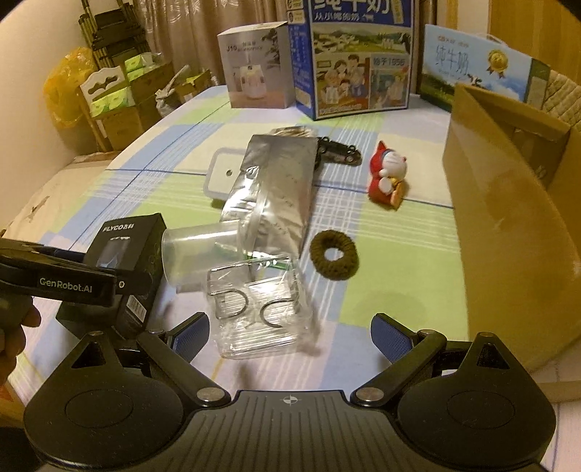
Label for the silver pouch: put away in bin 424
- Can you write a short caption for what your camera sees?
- A robot gripper reaches over a cluttered table of assorted packages and small objects.
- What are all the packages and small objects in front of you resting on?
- A pastel striped surface
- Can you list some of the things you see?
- Cardboard box, silver pouch, clear plastic containers, dark ring, red figure, printed boxes
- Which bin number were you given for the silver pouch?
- Bin 424
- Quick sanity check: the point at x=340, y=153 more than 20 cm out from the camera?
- Yes.
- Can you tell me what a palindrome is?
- A palindrome is a word or phrase that reads the same forwards and backwards.
